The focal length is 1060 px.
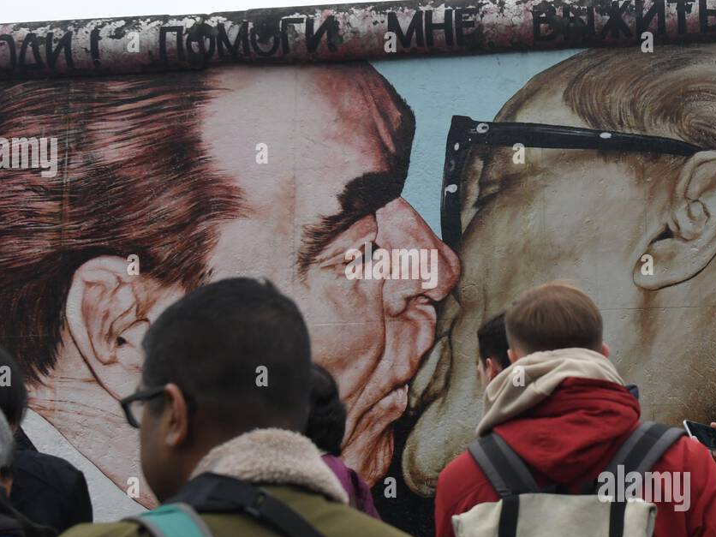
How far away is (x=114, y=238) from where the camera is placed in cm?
681

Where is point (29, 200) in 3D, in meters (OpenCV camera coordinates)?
(-2.14, -0.44, 6.97)

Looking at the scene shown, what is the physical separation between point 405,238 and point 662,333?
162 cm

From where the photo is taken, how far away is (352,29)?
667 centimetres

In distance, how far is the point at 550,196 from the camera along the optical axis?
6.33 meters

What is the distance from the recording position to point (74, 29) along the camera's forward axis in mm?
7008

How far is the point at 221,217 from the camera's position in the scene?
264 inches

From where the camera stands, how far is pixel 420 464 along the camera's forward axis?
6.15m

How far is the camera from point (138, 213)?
6.81 m

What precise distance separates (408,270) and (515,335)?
3.63 m

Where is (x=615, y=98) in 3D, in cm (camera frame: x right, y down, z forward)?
(156, -102, 638)

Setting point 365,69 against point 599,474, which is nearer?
point 599,474

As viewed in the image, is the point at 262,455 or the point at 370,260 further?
the point at 370,260

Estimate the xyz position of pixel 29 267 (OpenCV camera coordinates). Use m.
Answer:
(-2.12, 0.00, 6.89)

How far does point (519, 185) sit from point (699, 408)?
1683 millimetres

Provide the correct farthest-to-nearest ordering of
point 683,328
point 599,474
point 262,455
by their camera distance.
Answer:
1. point 683,328
2. point 599,474
3. point 262,455

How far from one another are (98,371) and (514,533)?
4.72 m

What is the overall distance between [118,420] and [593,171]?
328cm

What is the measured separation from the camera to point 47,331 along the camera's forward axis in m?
6.77

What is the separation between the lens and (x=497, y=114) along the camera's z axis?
6529 mm

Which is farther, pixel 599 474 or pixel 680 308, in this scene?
pixel 680 308

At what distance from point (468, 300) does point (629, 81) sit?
5.41 feet

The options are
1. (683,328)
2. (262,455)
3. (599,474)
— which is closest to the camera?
(262,455)
